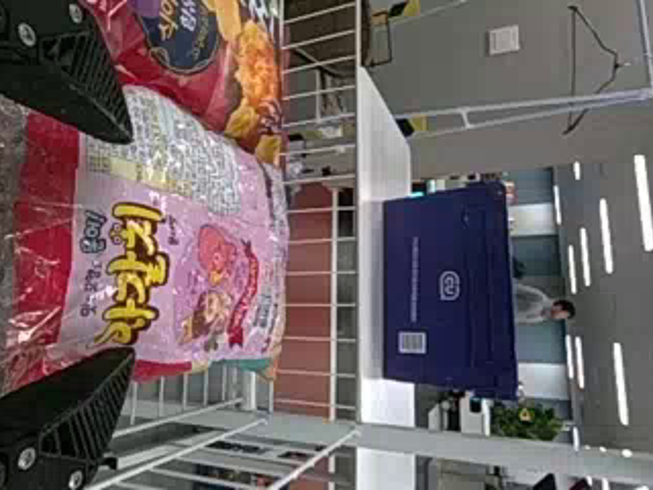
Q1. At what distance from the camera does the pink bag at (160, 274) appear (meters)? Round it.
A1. around 0.20 m

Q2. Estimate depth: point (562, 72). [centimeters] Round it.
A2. around 192 cm

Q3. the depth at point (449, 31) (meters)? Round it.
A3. around 2.16 m

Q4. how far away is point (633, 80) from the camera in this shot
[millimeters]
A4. around 1803 mm

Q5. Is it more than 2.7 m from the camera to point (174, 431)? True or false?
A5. false

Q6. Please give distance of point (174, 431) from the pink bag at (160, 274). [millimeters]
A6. around 1596 mm

